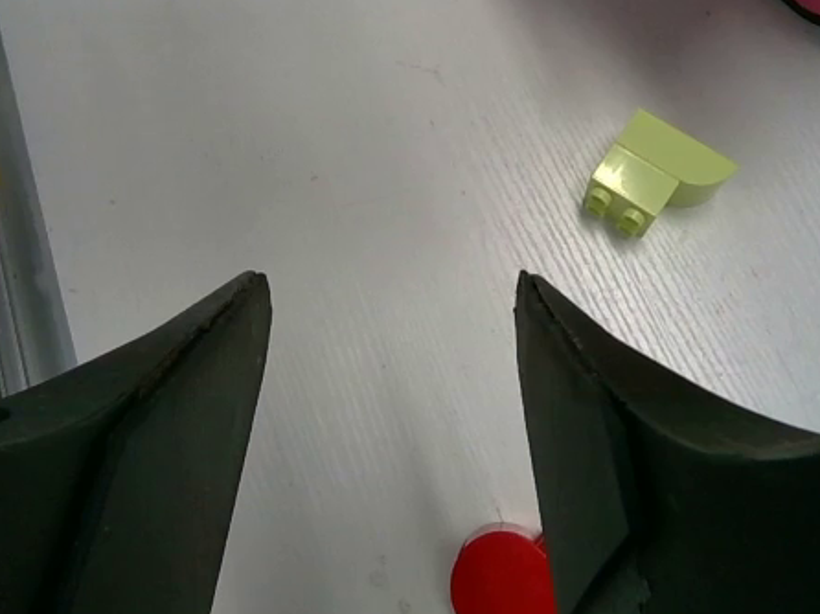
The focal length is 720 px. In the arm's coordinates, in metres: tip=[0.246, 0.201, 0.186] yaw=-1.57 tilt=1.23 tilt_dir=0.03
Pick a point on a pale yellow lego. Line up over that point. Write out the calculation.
Pale yellow lego: pixel (655, 168)
Going straight down, the gripper lands at: (444, 383)
Offset right in the picture ≈ 0.090 m
Offset up in the picture ≈ 0.083 m
Picture right, in the arm's axes = (cos(yaw), sin(yaw)) = (cos(-1.57), sin(-1.57)) = (0.001, -1.000)
Picture up, in the arm's axes = (-sin(yaw), cos(yaw)) = (1.000, 0.001)
Move = offset right × picture right + offset up × picture up = 0.090 × (0.001, -1.000) + 0.083 × (1.000, 0.001) = (0.083, -0.090) m
Target = tip + move = (0.246, 0.201) + (0.083, -0.090) = (0.329, 0.111) m
Length of the move = √(0.083² + (-0.090)²) = 0.122 m
Lined up to begin with (within 0.02 m)? 0.122 ≥ 0.02, so no
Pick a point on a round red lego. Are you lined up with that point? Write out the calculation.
Round red lego: pixel (501, 581)
Going straight down, the gripper lands at: (444, 383)
Offset right in the picture ≈ 0.022 m
Offset up in the picture ≈ -0.073 m
Picture right, in the arm's axes = (cos(yaw), sin(yaw)) = (cos(-1.57), sin(-1.57)) = (0.001, -1.000)
Picture up, in the arm's axes = (-sin(yaw), cos(yaw)) = (1.000, 0.001)
Move = offset right × picture right + offset up × picture up = 0.022 × (0.001, -1.000) + (-0.073) × (1.000, 0.001) = (-0.073, -0.022) m
Target = tip + move = (0.246, 0.201) + (-0.073, -0.022) = (0.173, 0.179) m
Length of the move = √((-0.073)² + (-0.022)²) = 0.076 m
Lined up (within 0.02 m)? 0.076 ≥ 0.02, so no
